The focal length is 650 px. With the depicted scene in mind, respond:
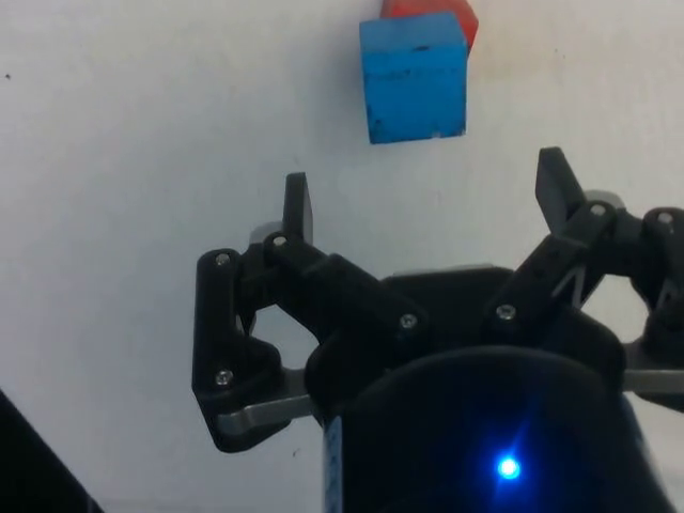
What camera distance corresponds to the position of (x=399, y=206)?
0.466 m

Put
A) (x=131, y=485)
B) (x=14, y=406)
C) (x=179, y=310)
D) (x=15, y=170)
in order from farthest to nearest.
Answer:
(x=131, y=485), (x=14, y=406), (x=179, y=310), (x=15, y=170)

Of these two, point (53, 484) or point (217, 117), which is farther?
point (53, 484)

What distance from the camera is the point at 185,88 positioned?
0.417 m

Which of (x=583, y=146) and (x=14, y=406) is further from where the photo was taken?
(x=14, y=406)

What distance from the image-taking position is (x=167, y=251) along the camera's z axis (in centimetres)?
49.1

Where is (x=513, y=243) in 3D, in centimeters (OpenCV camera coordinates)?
(12.6, -1.8, 48.4)

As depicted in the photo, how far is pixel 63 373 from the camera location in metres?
0.568

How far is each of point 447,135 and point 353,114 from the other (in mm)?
118

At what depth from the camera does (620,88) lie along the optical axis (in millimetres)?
415

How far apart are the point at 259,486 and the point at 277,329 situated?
211 mm

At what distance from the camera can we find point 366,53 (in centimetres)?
30.3

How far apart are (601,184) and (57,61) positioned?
14.44 inches

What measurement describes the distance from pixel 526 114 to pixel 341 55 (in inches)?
4.97

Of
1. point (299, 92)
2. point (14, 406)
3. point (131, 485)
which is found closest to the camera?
point (299, 92)

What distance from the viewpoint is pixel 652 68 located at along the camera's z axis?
40.7cm

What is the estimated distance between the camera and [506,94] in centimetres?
41.8

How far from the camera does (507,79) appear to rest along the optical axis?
0.412m

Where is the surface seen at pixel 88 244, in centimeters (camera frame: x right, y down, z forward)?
(-19.1, -1.8, 48.8)

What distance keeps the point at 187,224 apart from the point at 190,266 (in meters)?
0.038

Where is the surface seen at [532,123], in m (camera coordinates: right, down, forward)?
(0.124, -0.095, 0.429)

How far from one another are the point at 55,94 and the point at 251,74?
0.420 ft

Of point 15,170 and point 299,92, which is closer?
point 299,92
